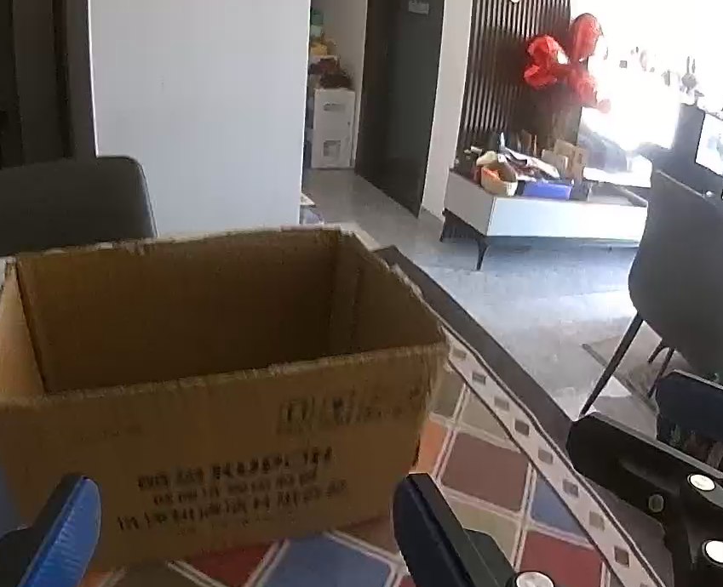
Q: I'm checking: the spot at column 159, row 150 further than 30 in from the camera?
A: yep
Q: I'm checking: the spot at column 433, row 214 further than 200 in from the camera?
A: nope
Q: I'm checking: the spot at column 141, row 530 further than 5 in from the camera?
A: yep
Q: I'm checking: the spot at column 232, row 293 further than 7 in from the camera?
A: yep
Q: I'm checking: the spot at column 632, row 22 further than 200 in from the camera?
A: nope
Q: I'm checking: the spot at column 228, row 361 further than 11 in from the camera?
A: yep
